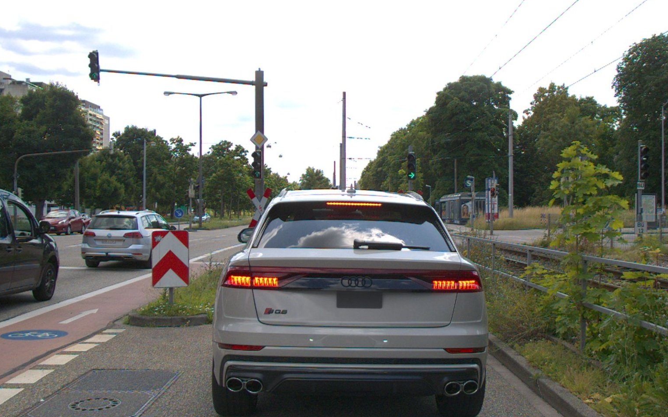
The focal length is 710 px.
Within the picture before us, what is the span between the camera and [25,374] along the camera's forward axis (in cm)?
641

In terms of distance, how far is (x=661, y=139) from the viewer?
67003 millimetres

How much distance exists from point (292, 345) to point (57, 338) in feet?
16.7

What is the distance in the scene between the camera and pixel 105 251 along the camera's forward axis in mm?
17726

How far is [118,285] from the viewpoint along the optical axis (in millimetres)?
14533

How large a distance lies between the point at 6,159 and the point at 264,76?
141 feet

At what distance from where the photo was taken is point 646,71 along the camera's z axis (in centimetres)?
7008

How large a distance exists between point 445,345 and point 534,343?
3019mm

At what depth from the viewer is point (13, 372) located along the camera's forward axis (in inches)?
253

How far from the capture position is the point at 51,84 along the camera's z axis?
60.3 meters

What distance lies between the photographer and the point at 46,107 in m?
62.3

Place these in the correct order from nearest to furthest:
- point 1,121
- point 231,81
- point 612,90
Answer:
1. point 231,81
2. point 1,121
3. point 612,90

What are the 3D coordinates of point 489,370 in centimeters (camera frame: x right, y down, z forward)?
(99, 99, 448)

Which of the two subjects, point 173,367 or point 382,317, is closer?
point 382,317

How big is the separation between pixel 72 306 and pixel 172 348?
4.04 metres

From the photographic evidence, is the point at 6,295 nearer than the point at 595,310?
No

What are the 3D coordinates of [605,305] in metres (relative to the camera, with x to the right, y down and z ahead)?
(2.56, 0.88, 6.57)

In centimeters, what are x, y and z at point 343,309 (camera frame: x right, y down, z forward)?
(6, 62, 454)

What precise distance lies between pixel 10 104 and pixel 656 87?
194 feet

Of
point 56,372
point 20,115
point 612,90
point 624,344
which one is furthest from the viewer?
point 612,90

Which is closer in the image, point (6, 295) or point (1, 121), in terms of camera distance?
point (6, 295)

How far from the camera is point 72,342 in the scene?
818 cm

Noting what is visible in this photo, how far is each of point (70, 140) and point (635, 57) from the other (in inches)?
2155
